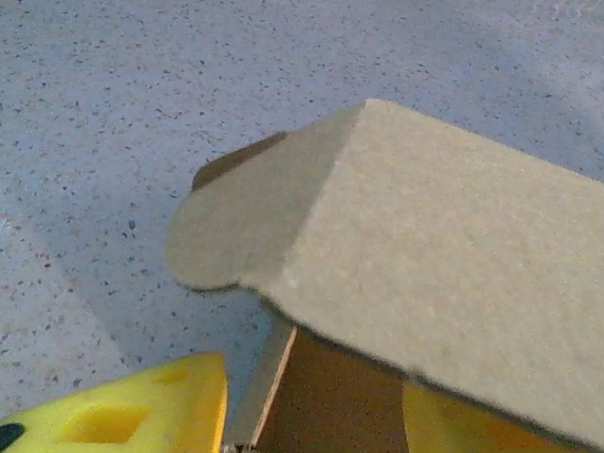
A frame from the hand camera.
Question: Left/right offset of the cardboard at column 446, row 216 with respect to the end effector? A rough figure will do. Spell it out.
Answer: right sixteen millimetres

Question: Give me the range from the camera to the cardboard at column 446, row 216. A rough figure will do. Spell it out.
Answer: fifty-eight millimetres

